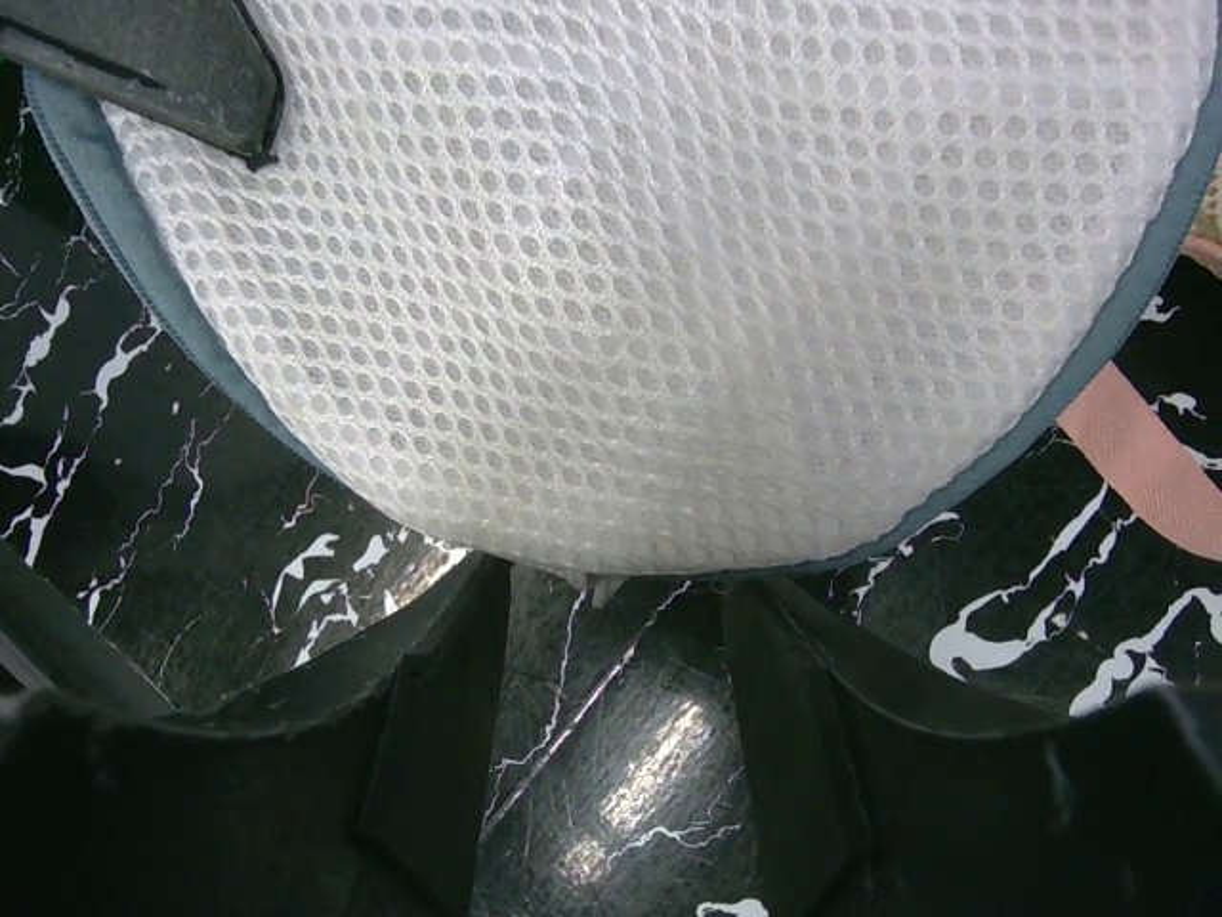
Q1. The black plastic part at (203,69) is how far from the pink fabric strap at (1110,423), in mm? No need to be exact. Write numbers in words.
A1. two hundred twenty-six millimetres

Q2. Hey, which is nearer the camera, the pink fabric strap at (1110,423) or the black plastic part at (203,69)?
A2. the black plastic part

